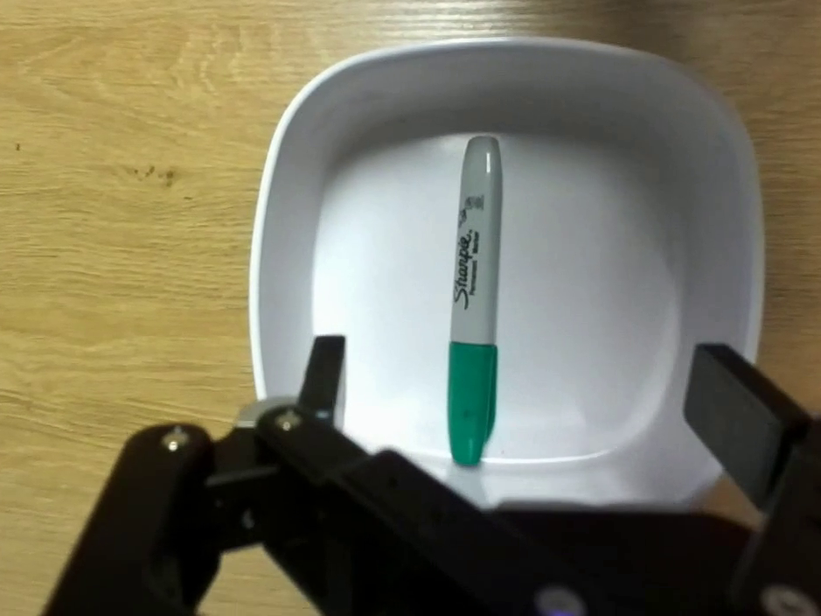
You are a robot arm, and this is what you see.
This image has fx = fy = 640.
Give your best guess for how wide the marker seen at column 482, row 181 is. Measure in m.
0.020 meters

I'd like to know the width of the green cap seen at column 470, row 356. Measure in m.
0.022 meters

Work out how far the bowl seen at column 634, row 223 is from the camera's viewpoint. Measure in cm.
27.7 centimeters

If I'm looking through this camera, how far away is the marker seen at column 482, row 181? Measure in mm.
285 millimeters

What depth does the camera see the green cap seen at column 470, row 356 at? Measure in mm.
290 millimeters

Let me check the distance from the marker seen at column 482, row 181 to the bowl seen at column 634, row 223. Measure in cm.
6.8 centimeters

